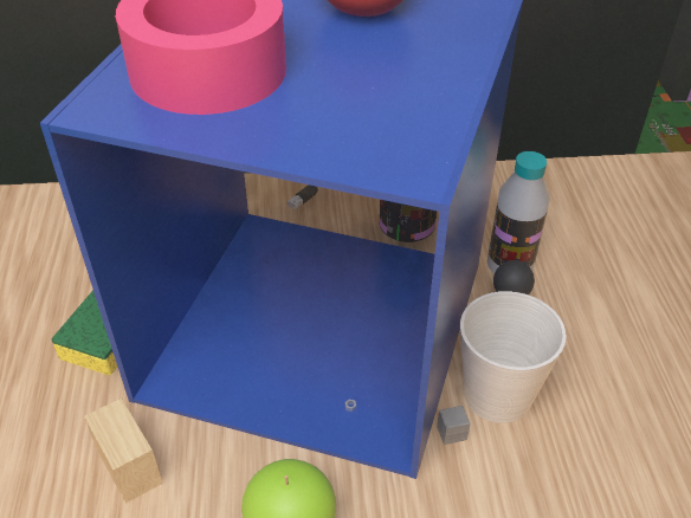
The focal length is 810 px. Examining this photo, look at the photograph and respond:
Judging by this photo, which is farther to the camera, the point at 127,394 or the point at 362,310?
the point at 362,310

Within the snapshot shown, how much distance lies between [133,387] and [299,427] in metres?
0.159

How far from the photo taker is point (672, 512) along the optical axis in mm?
670

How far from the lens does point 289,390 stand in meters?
0.757

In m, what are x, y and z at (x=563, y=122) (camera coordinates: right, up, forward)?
(0.350, 0.219, 1.297)

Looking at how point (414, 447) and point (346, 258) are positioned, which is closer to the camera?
point (414, 447)

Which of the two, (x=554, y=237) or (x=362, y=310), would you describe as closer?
(x=362, y=310)

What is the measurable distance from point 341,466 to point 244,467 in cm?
8.5

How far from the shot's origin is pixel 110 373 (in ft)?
2.540

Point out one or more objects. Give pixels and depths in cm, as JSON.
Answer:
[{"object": "block", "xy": [453, 425], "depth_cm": 70.3}, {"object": "plug", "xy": [302, 196], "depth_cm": 95.6}]

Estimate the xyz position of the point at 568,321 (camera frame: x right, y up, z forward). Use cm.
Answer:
(23.1, -6.4, 83.0)

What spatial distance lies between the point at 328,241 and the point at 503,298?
0.249 metres

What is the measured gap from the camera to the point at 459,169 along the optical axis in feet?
1.669

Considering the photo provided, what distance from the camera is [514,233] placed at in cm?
83.0

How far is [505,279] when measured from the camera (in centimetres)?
82.5

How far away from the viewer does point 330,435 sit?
721 mm

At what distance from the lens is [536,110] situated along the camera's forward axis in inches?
50.27

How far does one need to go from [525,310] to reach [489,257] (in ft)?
0.521
